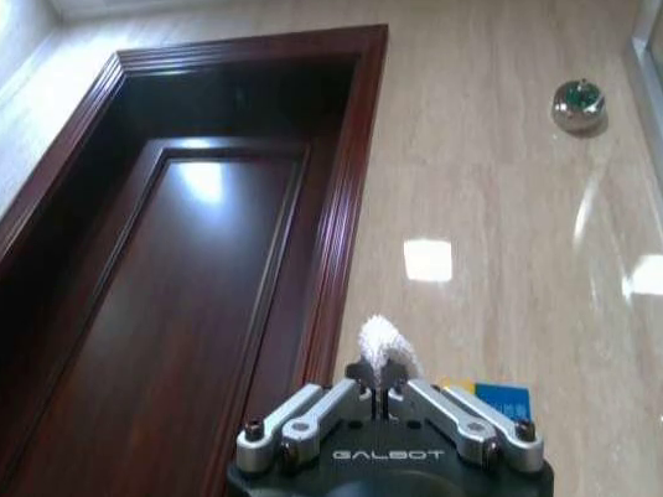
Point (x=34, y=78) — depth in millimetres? 1309 millimeters from the camera.
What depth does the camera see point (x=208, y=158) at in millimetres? Estimated at 1098 millimeters.
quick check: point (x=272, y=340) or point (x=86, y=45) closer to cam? Point (x=272, y=340), by the look of it.
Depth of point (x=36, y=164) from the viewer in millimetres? It's roughly 1015 millimeters from the lens.
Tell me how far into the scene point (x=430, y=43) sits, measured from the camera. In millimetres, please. Maybe 944 millimeters.
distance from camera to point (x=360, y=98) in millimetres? Around 884 millimeters.
